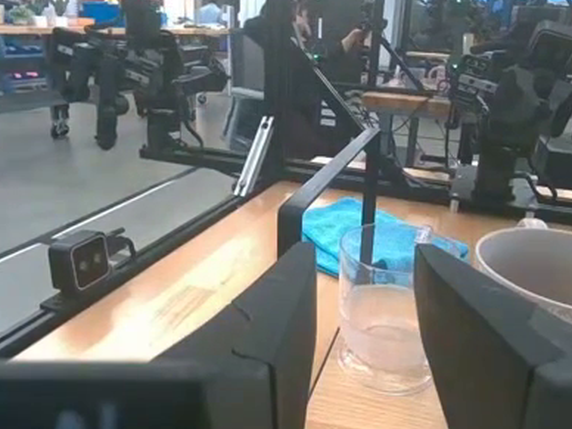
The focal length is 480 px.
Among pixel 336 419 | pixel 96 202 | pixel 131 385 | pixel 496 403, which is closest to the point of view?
pixel 131 385

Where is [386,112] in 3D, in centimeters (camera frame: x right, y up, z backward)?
(39.5, 39.6, -183.6)

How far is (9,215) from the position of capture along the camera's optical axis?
8.672ft

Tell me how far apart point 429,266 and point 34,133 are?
4934 mm

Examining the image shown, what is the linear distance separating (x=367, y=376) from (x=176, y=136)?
711 millimetres

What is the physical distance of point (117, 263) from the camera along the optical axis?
0.51 metres

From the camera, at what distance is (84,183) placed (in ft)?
10.51

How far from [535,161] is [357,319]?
47.9 cm

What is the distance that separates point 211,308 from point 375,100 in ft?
5.03

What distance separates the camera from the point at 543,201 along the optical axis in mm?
717

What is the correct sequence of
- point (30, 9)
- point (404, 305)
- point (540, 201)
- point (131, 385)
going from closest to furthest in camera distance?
point (131, 385)
point (404, 305)
point (540, 201)
point (30, 9)

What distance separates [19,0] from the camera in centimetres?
358.1

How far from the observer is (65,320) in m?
0.44

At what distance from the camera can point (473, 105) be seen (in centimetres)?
55.5

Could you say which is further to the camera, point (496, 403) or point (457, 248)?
point (457, 248)

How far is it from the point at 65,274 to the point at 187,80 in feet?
1.76

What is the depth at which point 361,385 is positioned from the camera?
0.30 meters

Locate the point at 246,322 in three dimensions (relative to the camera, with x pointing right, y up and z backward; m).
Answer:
(-0.006, -0.015, -0.070)

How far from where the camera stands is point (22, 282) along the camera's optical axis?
6.656 feet

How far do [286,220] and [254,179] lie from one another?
0.57m

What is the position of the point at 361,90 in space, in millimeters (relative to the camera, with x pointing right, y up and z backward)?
(323, 524, -1997)

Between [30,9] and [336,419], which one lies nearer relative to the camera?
[336,419]

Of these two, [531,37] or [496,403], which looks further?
[531,37]
